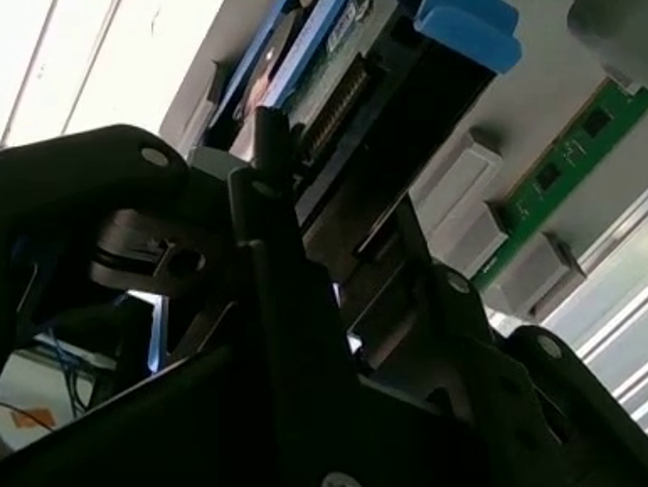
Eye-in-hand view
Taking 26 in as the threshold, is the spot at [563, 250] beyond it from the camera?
Nope.

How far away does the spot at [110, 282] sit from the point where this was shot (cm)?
I'd say 10 cm.

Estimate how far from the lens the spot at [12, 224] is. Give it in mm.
It's about 81 mm away.

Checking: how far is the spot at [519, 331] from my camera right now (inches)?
5 in or so.

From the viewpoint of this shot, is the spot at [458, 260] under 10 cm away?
Nope.

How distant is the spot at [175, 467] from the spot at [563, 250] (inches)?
It's about 11 in.

